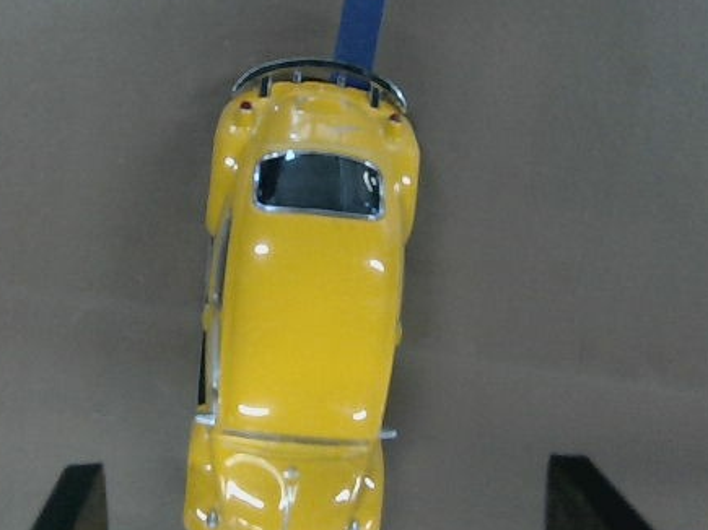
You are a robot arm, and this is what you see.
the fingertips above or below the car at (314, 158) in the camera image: below
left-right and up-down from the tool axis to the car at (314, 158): left: 0.1 centimeters, then up: 6.8 centimeters
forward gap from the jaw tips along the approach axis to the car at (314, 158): 0.8 centimeters
